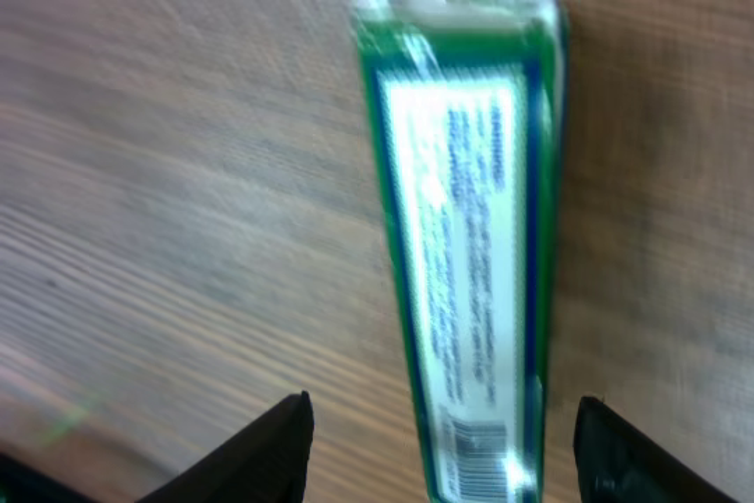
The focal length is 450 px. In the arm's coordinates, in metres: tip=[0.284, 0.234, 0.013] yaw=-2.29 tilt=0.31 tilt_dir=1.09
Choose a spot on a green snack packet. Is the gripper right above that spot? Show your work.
Green snack packet: pixel (464, 62)
Spot straight below the gripper: (441, 416)
Error right in the image: about 0.004 m
Error up in the image: about 0.068 m
Image right, in the arm's axes = (cos(yaw), sin(yaw)) = (cos(-2.29), sin(-2.29)) = (-0.659, -0.752)
Image up, in the arm's axes = (-sin(yaw), cos(yaw)) = (0.752, -0.659)
Move = error right * image right + error up * image up = 0.004 * (-0.659, -0.752) + 0.068 * (0.752, -0.659) = (0.049, -0.048) m
Target = tip + move = (0.284, 0.234) + (0.049, -0.048) = (0.333, 0.186) m
Length of the move = sqrt(0.049^2 + (-0.048)^2) = 0.069 m
Lined up (within 0.02 m)? 0.069 >= 0.02, so no
